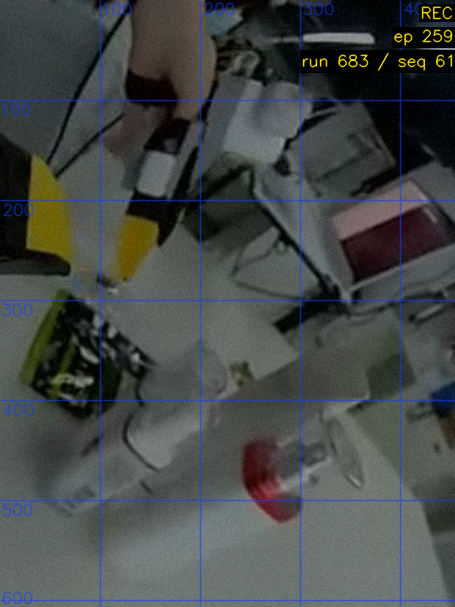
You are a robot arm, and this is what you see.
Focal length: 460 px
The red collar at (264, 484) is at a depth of 20.9 cm.
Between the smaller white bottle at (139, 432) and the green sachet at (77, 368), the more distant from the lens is the green sachet.
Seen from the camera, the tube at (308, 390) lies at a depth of 24.4 cm.
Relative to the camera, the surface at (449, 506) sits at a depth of 226.0 cm.
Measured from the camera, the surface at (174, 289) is 56.5 cm away.
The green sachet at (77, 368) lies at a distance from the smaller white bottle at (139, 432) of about 13.8 cm.
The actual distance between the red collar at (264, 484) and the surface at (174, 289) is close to 38.0 cm.
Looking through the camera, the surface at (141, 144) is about 38.3 cm away.
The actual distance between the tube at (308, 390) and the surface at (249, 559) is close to 22.4 cm.
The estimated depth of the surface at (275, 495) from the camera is 20.8 cm.
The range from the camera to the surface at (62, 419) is 29.8 cm.
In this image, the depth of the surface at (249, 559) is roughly 37.2 cm.
